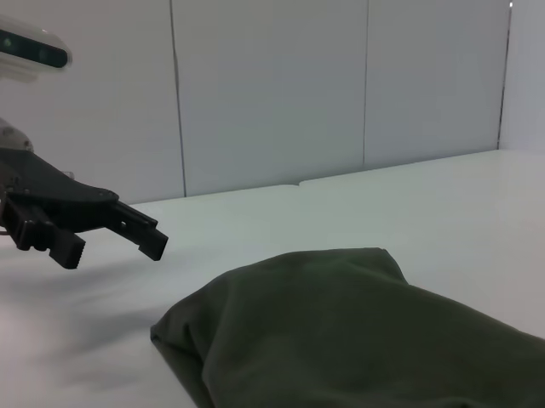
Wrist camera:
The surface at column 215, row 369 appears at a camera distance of 0.35 metres.
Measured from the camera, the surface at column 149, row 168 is 0.86 metres away.
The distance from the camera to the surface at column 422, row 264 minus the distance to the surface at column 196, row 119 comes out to -0.33 metres.
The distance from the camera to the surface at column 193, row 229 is 0.71 metres.
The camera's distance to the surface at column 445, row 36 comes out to 1.08 metres.
